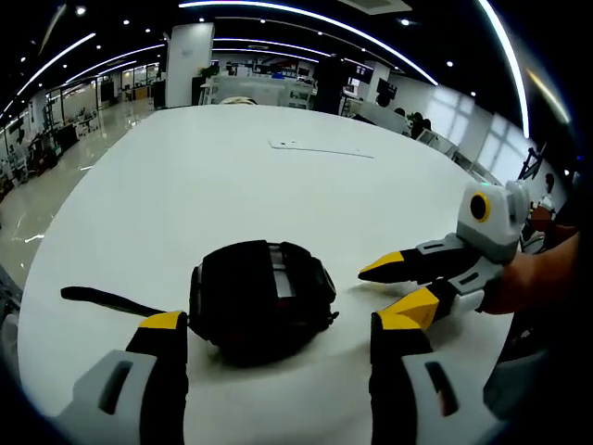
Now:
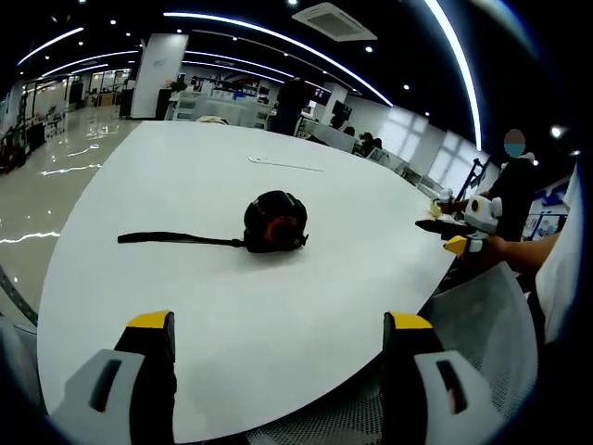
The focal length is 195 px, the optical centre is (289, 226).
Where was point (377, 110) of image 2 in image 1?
[422, 89]
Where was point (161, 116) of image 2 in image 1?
[196, 103]
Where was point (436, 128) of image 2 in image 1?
[484, 110]
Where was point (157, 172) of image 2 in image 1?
[130, 180]
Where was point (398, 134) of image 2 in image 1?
[446, 115]
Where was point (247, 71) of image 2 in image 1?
[283, 54]
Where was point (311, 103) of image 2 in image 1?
[354, 81]
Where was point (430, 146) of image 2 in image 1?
[478, 130]
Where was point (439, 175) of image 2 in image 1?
[489, 162]
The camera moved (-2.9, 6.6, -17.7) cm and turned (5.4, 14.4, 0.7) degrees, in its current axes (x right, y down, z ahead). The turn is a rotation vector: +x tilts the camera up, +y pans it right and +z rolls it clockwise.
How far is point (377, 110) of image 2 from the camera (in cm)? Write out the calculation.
Match in image 1: (422, 89)
Lens distortion: too large to triangulate
Depth by eye ≈ 551.4 cm
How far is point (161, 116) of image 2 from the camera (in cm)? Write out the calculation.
Match in image 1: (196, 103)
Lens distortion: too large to triangulate
Depth by eye ≈ 341.7 cm
